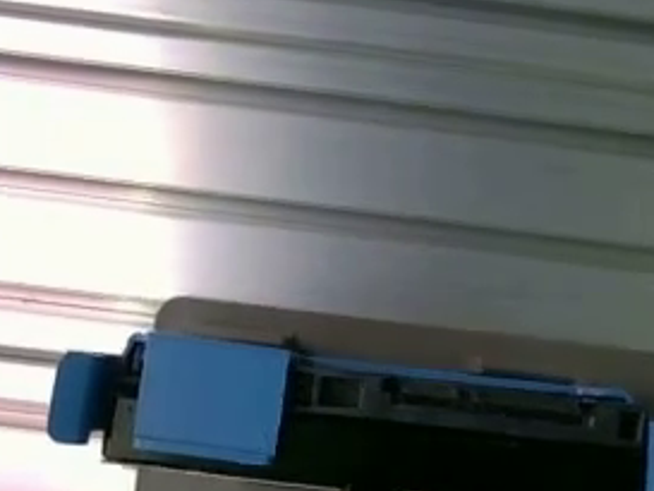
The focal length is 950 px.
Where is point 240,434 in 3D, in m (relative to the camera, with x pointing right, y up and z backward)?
(-0.015, -0.034, -0.169)

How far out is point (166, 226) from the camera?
33.3 cm

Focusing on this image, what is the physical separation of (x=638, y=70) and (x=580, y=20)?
0.027 m

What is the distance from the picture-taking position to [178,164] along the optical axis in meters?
0.335

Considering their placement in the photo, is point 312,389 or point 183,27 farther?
point 183,27

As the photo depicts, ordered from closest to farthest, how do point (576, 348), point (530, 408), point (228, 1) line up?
point (530, 408)
point (576, 348)
point (228, 1)

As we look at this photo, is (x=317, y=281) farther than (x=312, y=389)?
Yes

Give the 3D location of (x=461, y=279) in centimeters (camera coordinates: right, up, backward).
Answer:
(4.6, -1.2, -32.6)

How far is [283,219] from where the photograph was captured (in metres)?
0.332

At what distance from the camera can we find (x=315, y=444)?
0.566ft

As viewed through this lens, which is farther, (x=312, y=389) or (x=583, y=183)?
(x=583, y=183)

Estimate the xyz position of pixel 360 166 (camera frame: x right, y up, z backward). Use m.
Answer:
(0.012, 0.027, -0.332)

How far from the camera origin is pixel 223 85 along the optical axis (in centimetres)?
33.8

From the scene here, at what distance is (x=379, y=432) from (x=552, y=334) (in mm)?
165

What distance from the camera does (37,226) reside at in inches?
13.18

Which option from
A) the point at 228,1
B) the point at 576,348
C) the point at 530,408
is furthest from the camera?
the point at 228,1

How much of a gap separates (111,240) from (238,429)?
17.7 centimetres

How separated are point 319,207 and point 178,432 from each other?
0.557 ft

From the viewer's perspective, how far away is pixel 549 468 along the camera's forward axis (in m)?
0.170

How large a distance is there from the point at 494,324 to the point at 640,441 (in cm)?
15.5

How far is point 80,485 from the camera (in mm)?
324

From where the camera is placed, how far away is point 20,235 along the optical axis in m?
0.335
